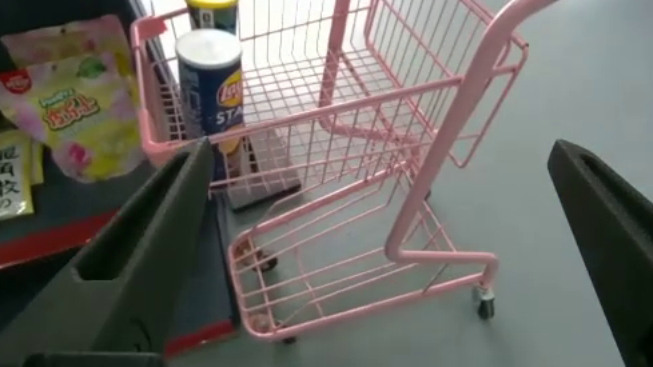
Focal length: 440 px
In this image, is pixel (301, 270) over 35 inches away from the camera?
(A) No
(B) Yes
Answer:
(B)
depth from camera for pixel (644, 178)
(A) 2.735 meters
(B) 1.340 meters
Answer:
(B)
